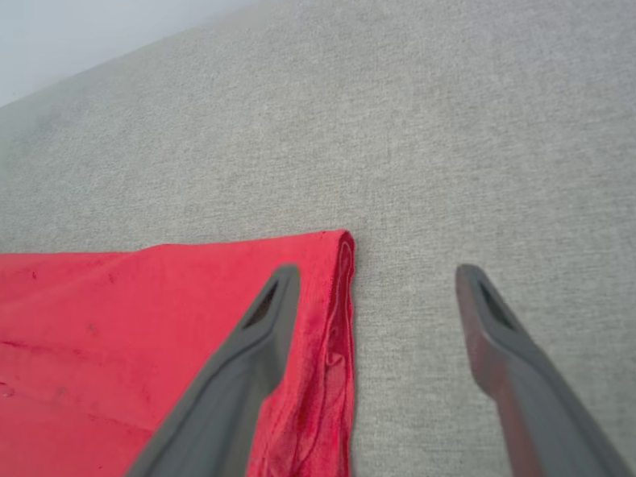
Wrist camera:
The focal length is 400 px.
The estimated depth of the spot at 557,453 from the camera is 5.4 cm.
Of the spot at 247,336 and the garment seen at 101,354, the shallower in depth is the spot at 247,336.
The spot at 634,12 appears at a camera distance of 20.3 cm.
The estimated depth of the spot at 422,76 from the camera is 24.4 cm.
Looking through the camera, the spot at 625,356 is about 13.7 cm away.
